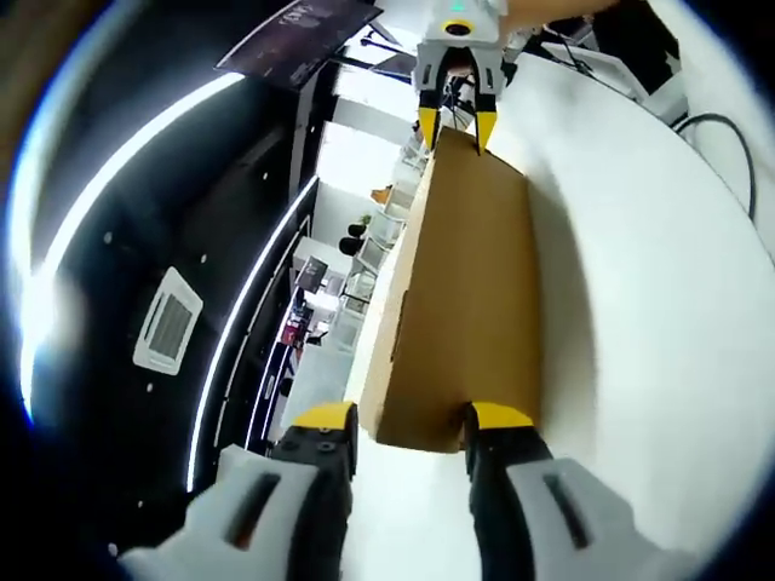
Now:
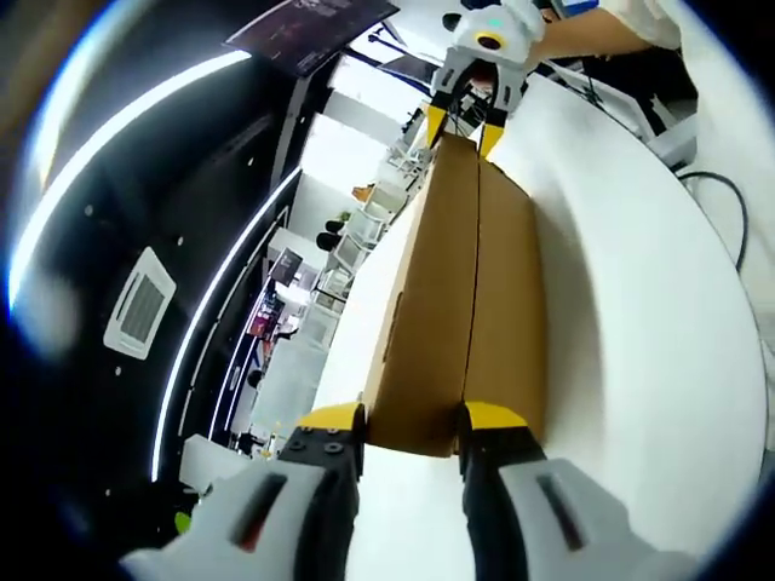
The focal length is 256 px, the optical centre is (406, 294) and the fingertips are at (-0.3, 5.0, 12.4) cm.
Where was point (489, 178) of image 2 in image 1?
[484, 166]
